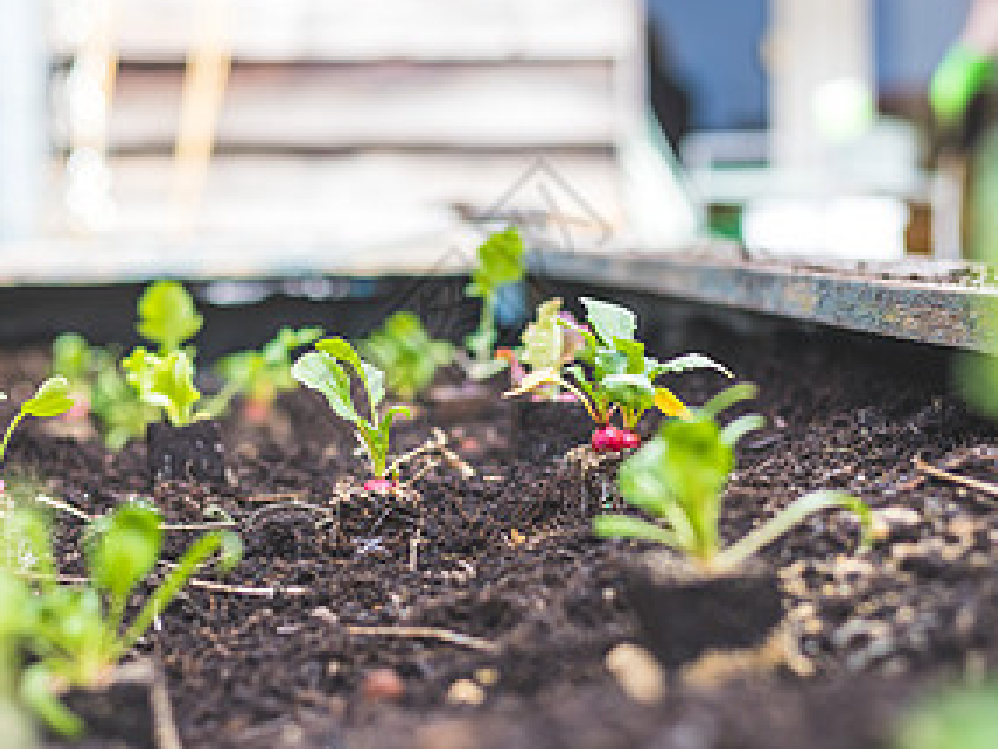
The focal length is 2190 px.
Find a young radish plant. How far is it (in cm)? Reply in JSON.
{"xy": [702, 488], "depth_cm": 87.5}
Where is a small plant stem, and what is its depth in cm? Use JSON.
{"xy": [789, 523], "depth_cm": 88.4}
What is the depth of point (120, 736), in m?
0.88
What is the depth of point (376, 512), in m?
1.19
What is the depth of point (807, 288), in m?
1.24
